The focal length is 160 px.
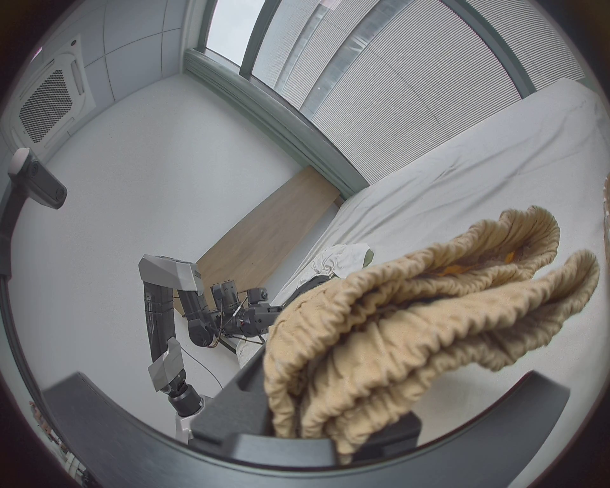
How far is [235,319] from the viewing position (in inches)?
11.98

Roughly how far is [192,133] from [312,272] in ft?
4.83

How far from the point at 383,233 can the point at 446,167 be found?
402 mm

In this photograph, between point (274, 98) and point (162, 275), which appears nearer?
point (162, 275)

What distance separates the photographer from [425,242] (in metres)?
0.37

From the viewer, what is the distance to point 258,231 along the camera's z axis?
1.07 m

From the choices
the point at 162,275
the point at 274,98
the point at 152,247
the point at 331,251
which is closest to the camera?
the point at 162,275

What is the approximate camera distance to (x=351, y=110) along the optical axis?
978mm

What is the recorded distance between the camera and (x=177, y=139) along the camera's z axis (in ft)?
3.22

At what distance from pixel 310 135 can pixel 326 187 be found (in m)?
0.46

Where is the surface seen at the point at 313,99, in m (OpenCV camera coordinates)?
(0.074, -1.172, 1.056)

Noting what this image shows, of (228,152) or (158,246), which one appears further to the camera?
(228,152)

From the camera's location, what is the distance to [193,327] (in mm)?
289

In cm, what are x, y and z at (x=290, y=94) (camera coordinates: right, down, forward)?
(-11.8, -130.2, 111.1)

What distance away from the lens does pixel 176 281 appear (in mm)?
287

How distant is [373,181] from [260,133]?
111.4 centimetres

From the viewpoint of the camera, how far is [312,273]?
2.263 ft

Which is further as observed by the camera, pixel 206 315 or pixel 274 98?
pixel 274 98

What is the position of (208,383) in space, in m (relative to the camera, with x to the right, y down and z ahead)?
(-0.556, 0.807, 0.694)

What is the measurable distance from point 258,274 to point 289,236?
0.34 m

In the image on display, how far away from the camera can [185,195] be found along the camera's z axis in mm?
965

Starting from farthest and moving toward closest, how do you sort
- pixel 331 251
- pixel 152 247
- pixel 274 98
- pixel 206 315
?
pixel 274 98 > pixel 152 247 > pixel 331 251 > pixel 206 315

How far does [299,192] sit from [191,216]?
818 millimetres
